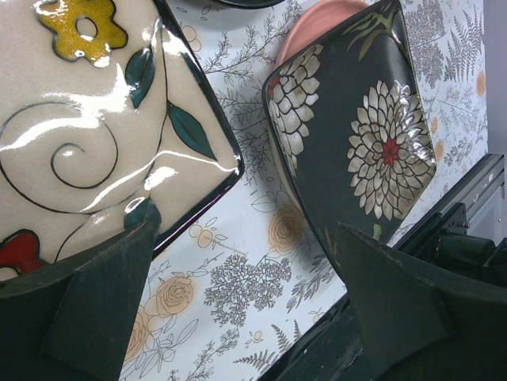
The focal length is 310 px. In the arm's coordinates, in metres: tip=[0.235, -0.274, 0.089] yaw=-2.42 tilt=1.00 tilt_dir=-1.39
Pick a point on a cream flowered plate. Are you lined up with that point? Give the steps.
Cream flowered plate: at (115, 125)
Spot straight below the gripper: (178, 214)
Error right in the image ≈ -0.047 m
Error up in the image ≈ 0.049 m
Image right, in the arm's axes = (cos(yaw), sin(yaw)) = (cos(-2.42), sin(-2.42)) = (-0.751, -0.661)
Image up, in the arm's axes = (-sin(yaw), cos(yaw)) = (0.661, -0.751)
Move = error right × image right + error up × image up = -0.047 × (-0.751, -0.661) + 0.049 × (0.661, -0.751) = (0.068, -0.006) m
Target = tip + move = (0.235, -0.274) + (0.068, -0.006) = (0.303, -0.280) m
Distance to move = √(0.068² + (-0.006)²) = 0.068 m
Lined up (within 0.02 m)? 0.068 ≥ 0.02, so no
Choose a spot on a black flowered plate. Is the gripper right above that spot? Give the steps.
Black flowered plate: at (347, 122)
Spot straight below the gripper: (178, 214)
Error right in the image ≈ 0.148 m
Error up in the image ≈ 0.072 m
Image right, in the arm's axes = (cos(yaw), sin(yaw)) = (cos(-2.42), sin(-2.42)) = (-0.751, -0.661)
Image up, in the arm's axes = (-sin(yaw), cos(yaw)) = (0.661, -0.751)
Move = error right × image right + error up × image up = 0.148 × (-0.751, -0.661) + 0.072 × (0.661, -0.751) = (-0.064, -0.152) m
Target = tip + move = (0.235, -0.274) + (-0.064, -0.152) = (0.171, -0.426) m
Distance to move = √((-0.064)² + (-0.152)²) = 0.165 m
Lined up (within 0.02 m)? 0.165 ≥ 0.02, so no
